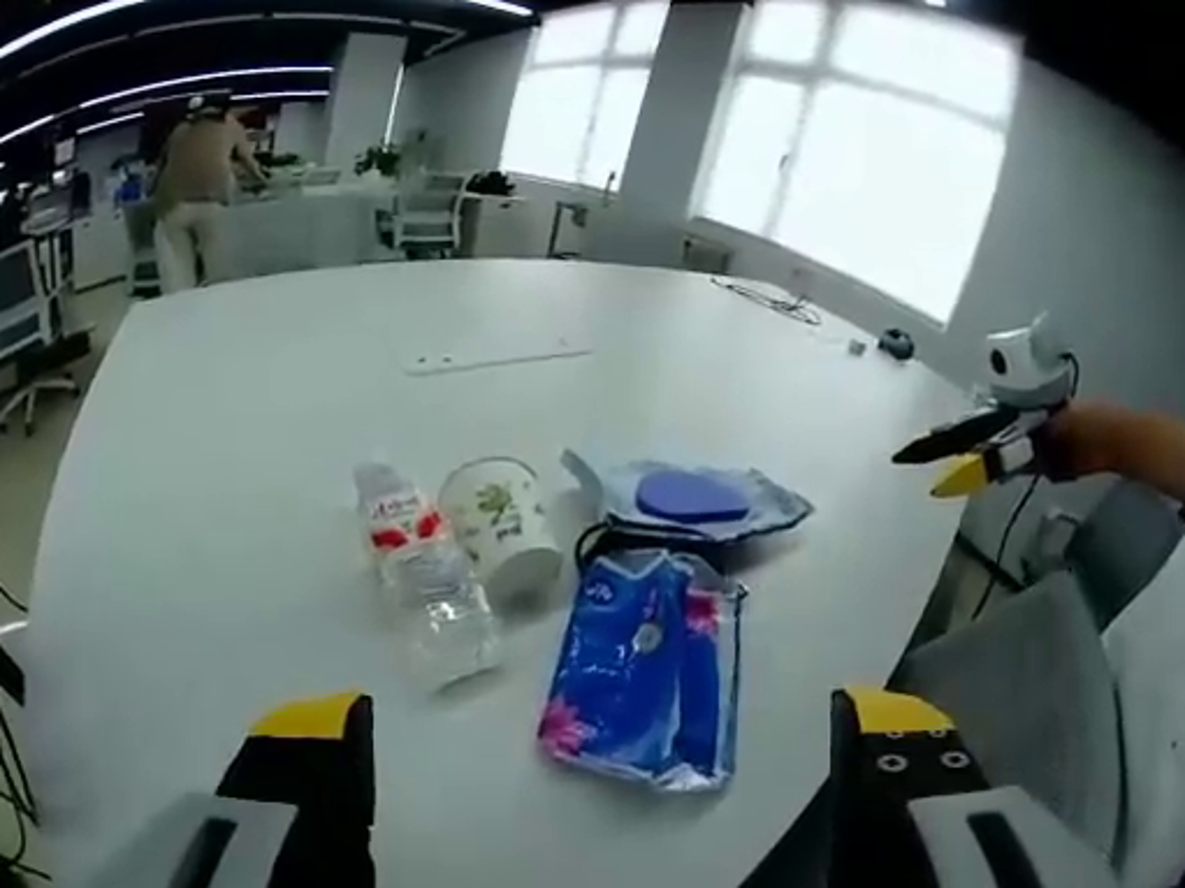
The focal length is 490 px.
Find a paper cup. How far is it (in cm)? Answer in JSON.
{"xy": [488, 499], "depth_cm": 31.1}
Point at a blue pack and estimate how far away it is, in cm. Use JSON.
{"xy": [643, 699], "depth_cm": 25.0}
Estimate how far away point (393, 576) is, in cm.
25.8
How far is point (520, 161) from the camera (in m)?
3.769
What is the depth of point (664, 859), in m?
0.197
